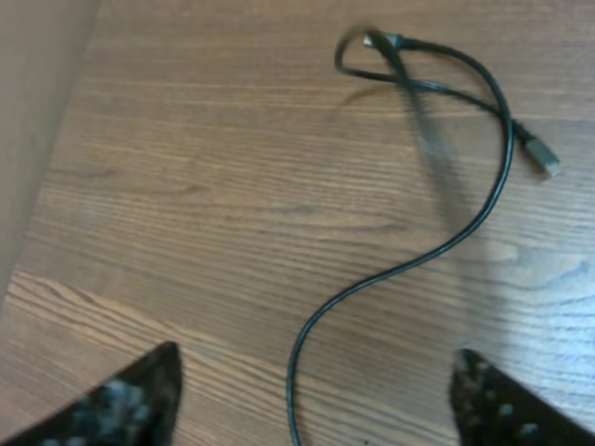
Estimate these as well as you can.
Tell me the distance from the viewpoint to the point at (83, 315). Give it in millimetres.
Approx. 391 mm.
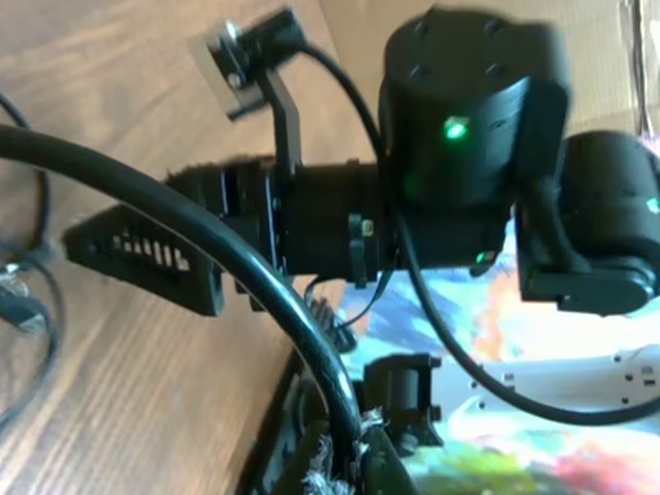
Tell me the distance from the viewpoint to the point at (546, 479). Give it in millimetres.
Approx. 1415 mm.
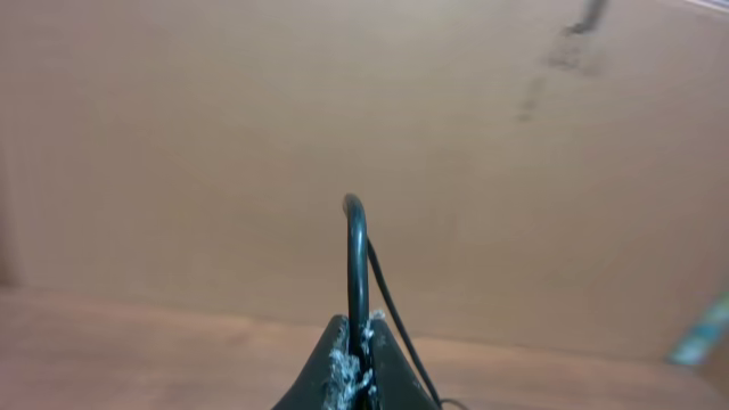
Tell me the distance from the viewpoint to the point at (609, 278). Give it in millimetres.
Approx. 813 mm.
